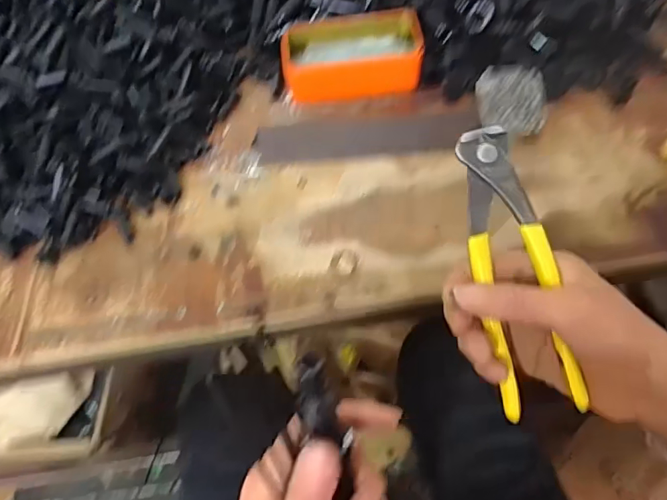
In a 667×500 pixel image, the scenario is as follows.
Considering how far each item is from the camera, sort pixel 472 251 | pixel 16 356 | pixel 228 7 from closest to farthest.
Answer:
pixel 472 251 → pixel 16 356 → pixel 228 7

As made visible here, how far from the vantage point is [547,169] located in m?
0.465

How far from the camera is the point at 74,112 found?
1.523 ft

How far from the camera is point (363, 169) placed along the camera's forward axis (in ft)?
1.585

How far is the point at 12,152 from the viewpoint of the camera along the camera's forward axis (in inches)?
18.34

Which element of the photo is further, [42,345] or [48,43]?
[48,43]

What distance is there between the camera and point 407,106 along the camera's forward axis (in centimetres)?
52.9

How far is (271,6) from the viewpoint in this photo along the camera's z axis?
22.17 inches

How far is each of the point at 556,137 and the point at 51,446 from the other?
0.949m

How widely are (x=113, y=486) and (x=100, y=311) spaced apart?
2.636ft

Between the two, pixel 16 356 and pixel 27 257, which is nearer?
pixel 16 356

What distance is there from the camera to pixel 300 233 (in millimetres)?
447

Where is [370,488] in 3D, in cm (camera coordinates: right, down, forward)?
(2.0, 12.9, 26.0)

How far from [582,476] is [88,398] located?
85.2 centimetres

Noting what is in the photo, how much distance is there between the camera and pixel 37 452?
0.865 meters

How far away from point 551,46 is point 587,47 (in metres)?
0.040

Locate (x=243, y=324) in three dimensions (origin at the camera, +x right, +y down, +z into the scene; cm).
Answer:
(-7.6, 6.2, 40.3)

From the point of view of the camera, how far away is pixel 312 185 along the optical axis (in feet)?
1.561

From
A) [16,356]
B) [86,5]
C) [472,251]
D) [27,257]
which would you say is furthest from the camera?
[86,5]

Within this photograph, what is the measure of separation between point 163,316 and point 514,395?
28.7cm

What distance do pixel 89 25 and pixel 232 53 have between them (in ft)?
0.487

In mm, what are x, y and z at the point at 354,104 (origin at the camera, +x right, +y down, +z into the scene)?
(24, -162, 532)

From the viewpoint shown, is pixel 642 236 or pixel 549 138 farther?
pixel 549 138
